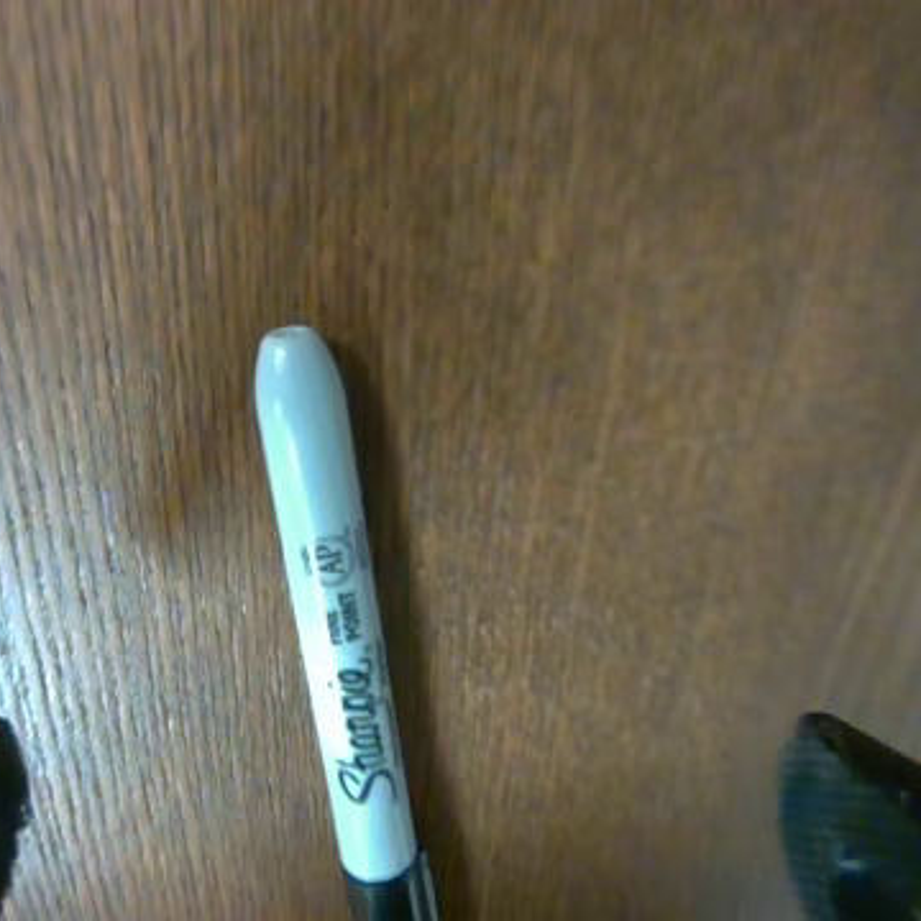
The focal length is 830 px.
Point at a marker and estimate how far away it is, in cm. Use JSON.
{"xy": [303, 425], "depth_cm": 10.4}
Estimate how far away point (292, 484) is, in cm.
10.7
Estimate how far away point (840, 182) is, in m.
0.110
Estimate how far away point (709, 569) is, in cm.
13.3
